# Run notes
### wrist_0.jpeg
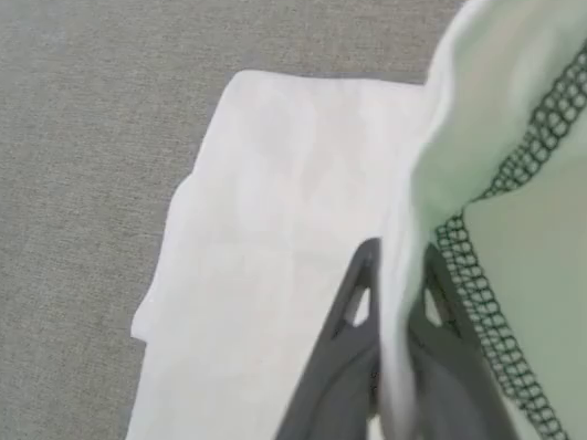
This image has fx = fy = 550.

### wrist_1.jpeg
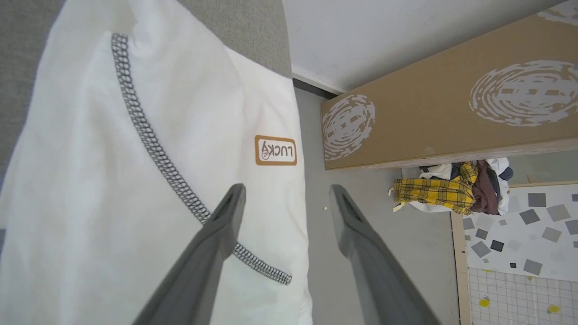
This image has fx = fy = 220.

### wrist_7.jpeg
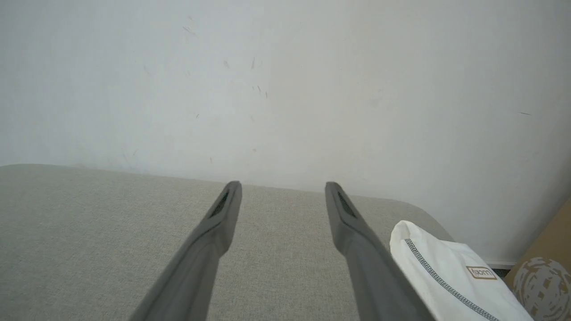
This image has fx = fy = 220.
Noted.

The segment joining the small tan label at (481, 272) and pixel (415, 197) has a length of 0.353 m.
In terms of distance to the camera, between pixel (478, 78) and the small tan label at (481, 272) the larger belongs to pixel (478, 78).
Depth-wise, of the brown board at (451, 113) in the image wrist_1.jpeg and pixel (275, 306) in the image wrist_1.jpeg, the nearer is pixel (275, 306) in the image wrist_1.jpeg.
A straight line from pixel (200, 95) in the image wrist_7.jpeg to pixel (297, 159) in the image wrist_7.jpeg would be 0.294 m long.
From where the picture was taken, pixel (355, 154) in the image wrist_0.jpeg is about 0.214 m away.
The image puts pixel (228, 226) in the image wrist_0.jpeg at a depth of 0.232 m.
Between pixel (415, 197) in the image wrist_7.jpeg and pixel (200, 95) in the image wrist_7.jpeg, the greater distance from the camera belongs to pixel (415, 197) in the image wrist_7.jpeg.
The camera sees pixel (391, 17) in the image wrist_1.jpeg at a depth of 0.460 m.
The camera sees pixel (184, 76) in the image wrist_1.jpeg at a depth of 0.152 m.
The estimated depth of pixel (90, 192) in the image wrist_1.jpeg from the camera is 0.111 m.
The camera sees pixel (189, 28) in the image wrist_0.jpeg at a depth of 0.289 m.
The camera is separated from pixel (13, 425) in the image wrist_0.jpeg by 0.268 m.
